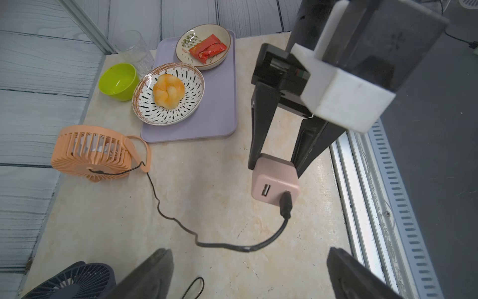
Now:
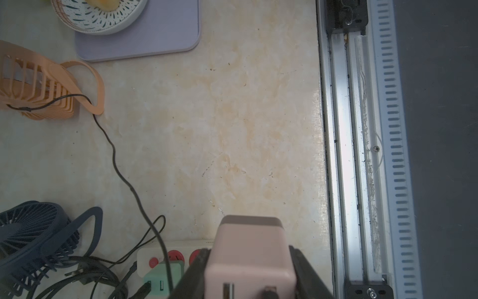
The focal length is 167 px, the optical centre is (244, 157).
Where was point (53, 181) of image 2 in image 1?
[102, 242]
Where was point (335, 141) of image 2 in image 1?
[351, 206]
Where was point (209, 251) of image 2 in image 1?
on the gripper
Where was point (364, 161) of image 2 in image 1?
[379, 225]
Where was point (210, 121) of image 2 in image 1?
[244, 189]
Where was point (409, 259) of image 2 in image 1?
out of view
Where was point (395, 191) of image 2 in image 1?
[413, 253]
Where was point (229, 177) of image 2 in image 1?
[262, 239]
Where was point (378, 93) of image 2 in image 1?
[379, 167]
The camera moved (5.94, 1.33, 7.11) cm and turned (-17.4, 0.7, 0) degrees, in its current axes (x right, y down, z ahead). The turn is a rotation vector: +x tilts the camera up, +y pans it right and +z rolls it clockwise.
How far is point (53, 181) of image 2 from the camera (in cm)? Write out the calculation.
Same point in image 1: (102, 242)
Lens distortion: small, but non-square pixels can throw off triangulation
Estimated depth ≈ 33.2 cm
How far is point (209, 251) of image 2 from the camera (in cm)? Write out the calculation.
Same point in image 1: it moves with the camera, so can't triangulate
Estimated depth ≈ 8.7 cm
